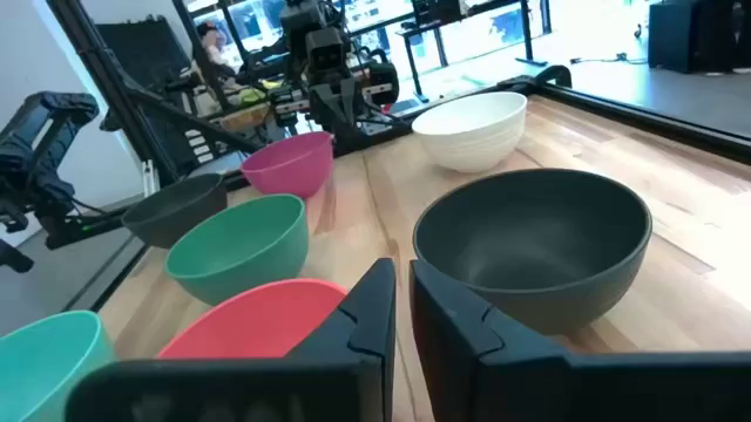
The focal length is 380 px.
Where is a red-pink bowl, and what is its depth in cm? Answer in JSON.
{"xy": [288, 169], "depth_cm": 54.9}
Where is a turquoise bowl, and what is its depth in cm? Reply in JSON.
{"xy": [53, 351], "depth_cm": 33.0}
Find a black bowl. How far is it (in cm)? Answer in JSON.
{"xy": [535, 233], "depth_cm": 31.9}
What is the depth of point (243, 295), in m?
0.282
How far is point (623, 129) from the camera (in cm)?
49.6
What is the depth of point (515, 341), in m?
0.063
